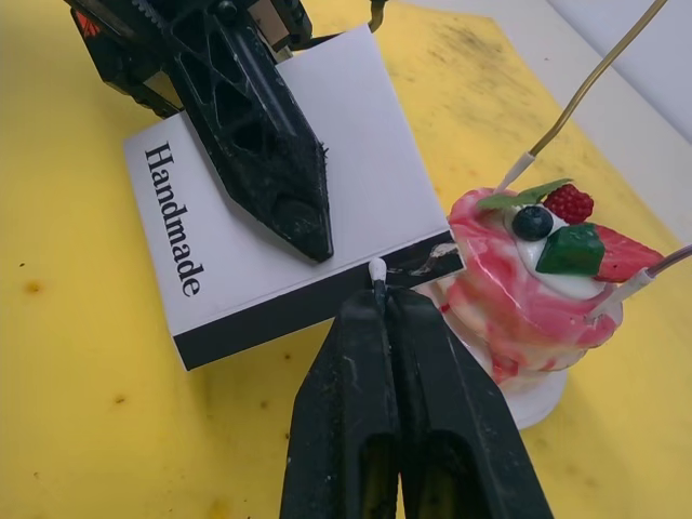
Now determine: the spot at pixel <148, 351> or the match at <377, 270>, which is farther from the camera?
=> The spot at pixel <148, 351>.
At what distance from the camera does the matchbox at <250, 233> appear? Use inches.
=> 5 inches.
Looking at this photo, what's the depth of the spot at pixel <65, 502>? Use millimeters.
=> 130 millimeters.
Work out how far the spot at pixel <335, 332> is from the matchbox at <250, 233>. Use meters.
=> 0.05 meters.
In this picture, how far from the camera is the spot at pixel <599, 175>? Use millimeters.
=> 393 millimeters.
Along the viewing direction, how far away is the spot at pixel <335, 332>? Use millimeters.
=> 83 millimeters.
